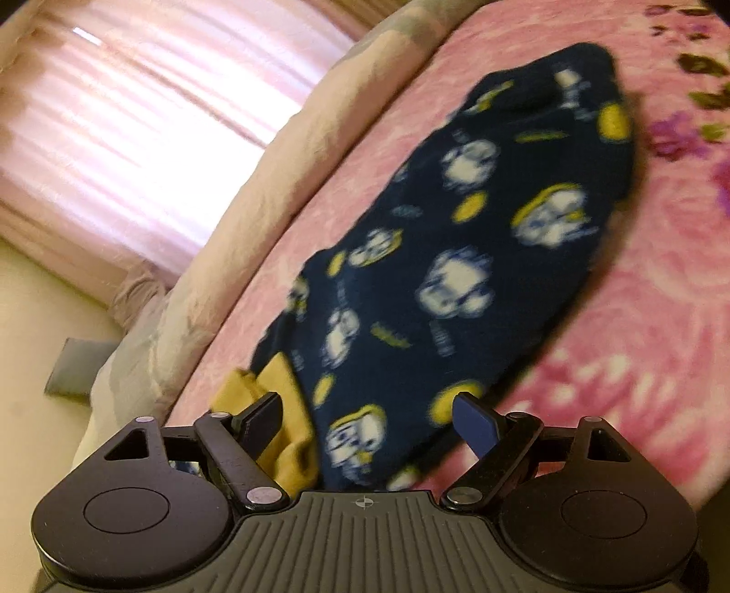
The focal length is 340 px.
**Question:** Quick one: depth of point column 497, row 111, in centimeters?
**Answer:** 26.4 centimeters.

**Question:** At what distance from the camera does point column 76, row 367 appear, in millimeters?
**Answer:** 1167 millimeters.

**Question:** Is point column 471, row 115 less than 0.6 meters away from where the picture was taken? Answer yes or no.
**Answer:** Yes.

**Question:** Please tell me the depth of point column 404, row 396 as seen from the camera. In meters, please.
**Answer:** 0.214 meters.

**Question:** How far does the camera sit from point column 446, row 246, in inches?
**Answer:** 9.5 inches.

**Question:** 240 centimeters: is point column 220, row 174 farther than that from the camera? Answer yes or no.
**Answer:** No.

